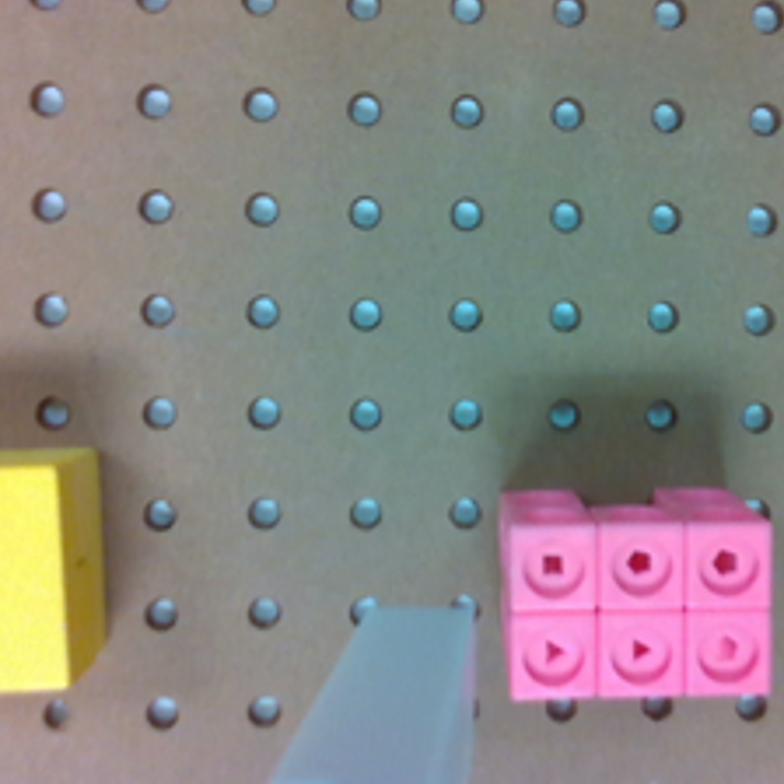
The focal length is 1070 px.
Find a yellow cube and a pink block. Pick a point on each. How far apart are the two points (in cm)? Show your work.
Yellow cube: at (33, 502), depth: about 23.9 cm
Pink block: at (638, 642), depth: about 24.2 cm
Gap across the image: about 13.8 cm
Depth gap = 24.2 - 23.9 = 0.3 cm
Distance = sqrt(gap across the image^2 + depth gap^2) = sqrt(13.8^2 + 0.3^2) = 13.8 cm
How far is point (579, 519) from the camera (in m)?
0.24
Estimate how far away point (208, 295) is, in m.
0.27
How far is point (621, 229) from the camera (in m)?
0.27
